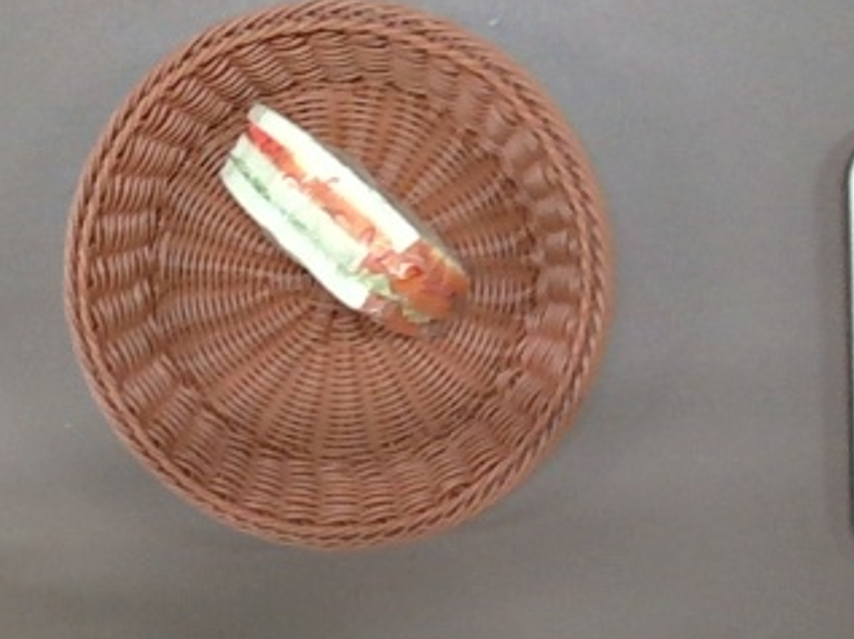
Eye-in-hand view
Question: I'm curious, which is larger in real life, the sandwich seen at [345, 218] or the round reddish-brown wicker basket seen at [181, 371]?
Answer: the round reddish-brown wicker basket

Question: Imagine someone sliding the sandwich seen at [345, 218] over to the round reddish-brown wicker basket seen at [181, 371]. Right or left, in the image?
Answer: left

Question: Take the round reddish-brown wicker basket seen at [181, 371] as the reference point: in the frame, is the sandwich seen at [345, 218] up or down from it?
Answer: up

